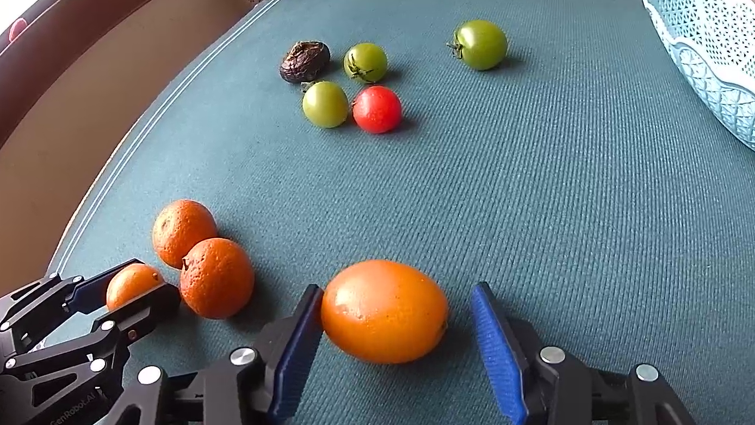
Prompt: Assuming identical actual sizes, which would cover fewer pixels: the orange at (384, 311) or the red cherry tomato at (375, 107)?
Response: the red cherry tomato

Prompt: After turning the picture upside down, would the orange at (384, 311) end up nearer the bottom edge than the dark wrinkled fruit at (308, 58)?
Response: no

